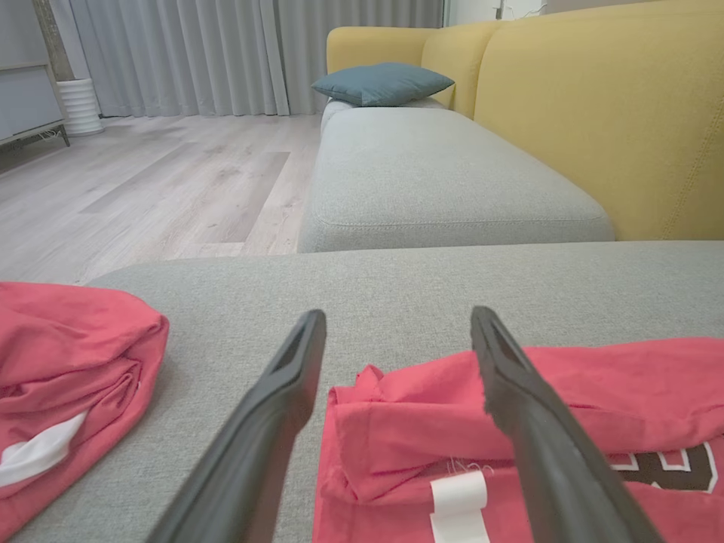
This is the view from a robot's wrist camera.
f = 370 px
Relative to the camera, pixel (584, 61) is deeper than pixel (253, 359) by 49 cm.
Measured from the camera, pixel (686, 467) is 17 cm away.
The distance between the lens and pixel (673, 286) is 33 cm.
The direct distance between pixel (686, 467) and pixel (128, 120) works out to 413 cm.
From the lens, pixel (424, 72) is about 166 cm away.
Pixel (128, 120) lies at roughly 338 cm from the camera.
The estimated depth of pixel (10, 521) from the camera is 18 cm.
